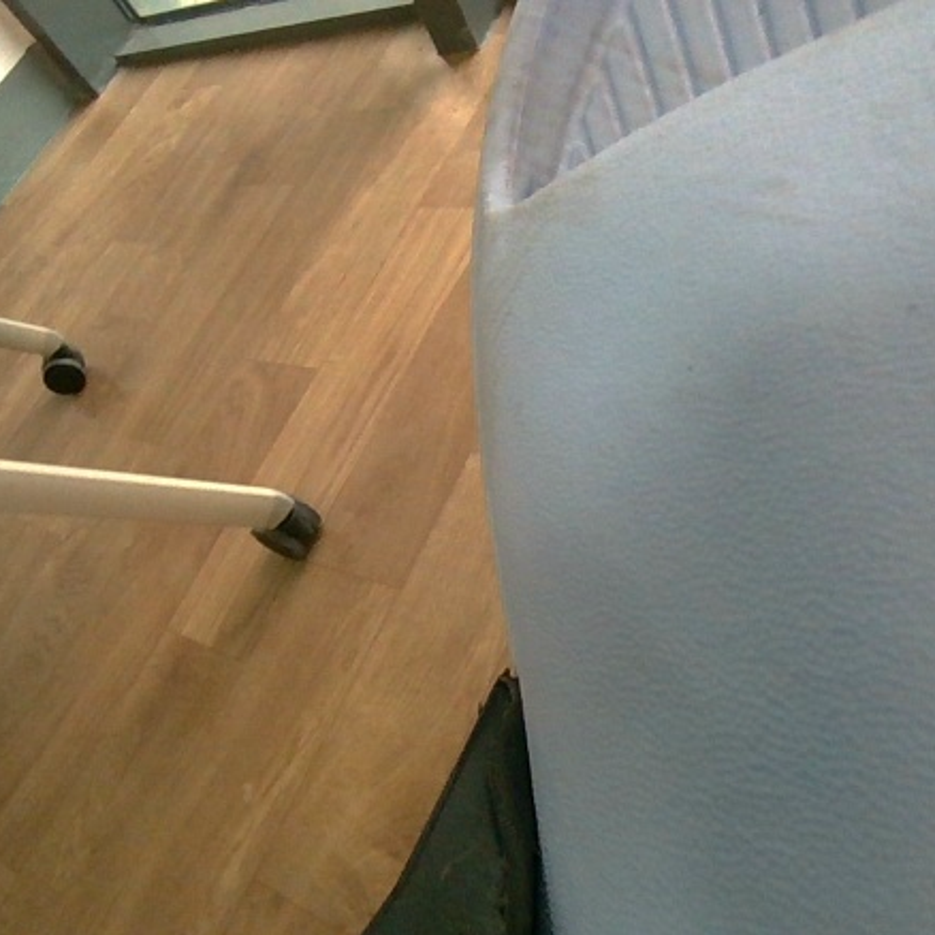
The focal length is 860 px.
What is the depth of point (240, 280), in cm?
105.8
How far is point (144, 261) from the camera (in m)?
1.20
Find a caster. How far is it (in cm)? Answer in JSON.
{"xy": [291, 539], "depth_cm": 72.5}
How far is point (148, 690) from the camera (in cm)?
77.9
